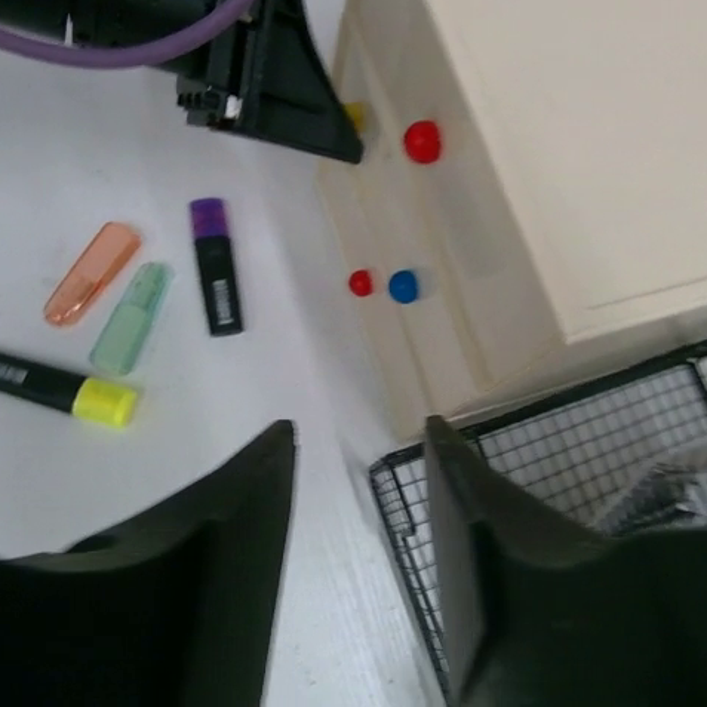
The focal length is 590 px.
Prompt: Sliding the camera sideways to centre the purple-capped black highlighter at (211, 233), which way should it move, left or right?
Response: left

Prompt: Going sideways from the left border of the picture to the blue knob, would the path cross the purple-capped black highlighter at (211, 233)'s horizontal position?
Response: yes

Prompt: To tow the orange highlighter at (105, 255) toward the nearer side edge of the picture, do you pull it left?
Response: yes

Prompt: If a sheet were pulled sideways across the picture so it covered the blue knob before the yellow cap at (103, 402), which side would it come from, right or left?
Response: right

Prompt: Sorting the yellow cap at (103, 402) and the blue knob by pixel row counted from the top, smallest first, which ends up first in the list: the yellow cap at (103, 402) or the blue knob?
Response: the blue knob

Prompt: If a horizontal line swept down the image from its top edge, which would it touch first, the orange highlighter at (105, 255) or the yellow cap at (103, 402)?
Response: the orange highlighter

